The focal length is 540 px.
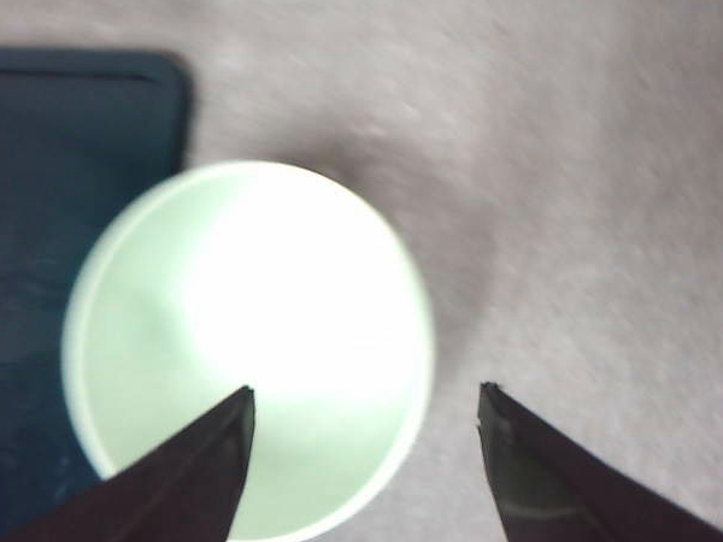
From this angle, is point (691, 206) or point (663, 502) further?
point (691, 206)

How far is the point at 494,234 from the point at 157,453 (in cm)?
17.4

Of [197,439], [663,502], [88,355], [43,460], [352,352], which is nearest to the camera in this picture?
[663,502]

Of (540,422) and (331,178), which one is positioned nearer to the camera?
(540,422)

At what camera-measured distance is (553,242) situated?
227 mm

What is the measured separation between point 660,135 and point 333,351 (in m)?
0.16

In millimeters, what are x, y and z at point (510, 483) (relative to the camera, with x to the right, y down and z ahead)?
(28, 40, 103)

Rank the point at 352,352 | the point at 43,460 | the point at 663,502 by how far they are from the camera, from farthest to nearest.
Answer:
the point at 43,460 → the point at 352,352 → the point at 663,502

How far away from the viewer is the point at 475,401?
229 mm

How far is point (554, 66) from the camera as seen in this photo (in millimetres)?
233

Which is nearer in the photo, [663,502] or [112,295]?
[663,502]

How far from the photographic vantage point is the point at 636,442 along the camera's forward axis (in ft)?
0.70

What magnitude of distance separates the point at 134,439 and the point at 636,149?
0.23 meters

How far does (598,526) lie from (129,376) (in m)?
0.20

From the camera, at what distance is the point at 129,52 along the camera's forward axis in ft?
0.88

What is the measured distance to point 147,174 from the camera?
26.5cm

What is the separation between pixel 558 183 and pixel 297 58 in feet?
0.43

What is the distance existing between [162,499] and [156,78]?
0.23 meters

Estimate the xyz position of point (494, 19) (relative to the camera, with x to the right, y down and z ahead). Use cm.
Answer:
(5.8, -11.0, 24.0)

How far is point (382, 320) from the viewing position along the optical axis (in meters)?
0.24

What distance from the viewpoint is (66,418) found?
0.26 metres

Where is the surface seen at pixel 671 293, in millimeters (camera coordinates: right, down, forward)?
(123, 9, 216)

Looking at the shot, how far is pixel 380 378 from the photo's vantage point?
23.7 centimetres
